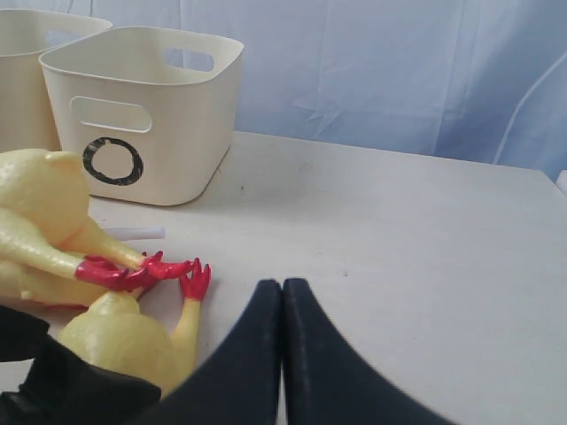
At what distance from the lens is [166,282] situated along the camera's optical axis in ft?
1.28

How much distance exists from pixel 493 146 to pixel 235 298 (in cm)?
62.3

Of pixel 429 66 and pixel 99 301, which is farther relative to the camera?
pixel 429 66

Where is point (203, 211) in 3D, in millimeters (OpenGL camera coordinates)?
(-90, -19, -496)

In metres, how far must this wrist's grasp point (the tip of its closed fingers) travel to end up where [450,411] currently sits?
0.26

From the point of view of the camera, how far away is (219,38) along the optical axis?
60.7cm

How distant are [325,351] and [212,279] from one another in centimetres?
33.3

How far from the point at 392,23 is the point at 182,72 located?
1.121 feet

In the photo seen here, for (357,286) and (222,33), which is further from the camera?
(222,33)

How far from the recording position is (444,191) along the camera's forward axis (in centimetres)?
59.8

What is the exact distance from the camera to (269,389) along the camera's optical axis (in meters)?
0.07

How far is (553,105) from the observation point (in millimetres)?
745

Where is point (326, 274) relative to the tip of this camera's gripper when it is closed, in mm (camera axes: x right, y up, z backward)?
(44, -46, -305)

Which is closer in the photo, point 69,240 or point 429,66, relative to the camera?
point 69,240

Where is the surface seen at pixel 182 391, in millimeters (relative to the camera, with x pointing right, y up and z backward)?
(-15, -30, -68)

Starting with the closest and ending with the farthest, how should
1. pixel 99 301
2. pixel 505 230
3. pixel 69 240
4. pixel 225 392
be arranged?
pixel 225 392 → pixel 99 301 → pixel 69 240 → pixel 505 230

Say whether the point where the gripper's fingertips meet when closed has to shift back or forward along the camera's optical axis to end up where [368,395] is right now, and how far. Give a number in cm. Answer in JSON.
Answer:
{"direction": "back", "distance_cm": 5.5}

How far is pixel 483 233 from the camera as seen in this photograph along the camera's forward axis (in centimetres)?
51.8

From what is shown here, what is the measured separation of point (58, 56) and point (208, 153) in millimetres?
184

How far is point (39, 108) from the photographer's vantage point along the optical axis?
481 mm

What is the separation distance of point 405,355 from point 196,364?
0.16 metres

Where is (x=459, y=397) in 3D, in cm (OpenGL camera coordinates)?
(13.0, -14.9, -32.4)

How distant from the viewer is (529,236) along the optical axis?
52.1cm

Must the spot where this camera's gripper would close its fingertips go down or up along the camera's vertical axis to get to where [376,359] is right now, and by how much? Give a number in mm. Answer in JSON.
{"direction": "down", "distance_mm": 98}

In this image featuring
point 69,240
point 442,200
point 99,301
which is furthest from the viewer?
point 442,200

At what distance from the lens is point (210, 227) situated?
469 mm

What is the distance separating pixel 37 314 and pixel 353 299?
0.26m
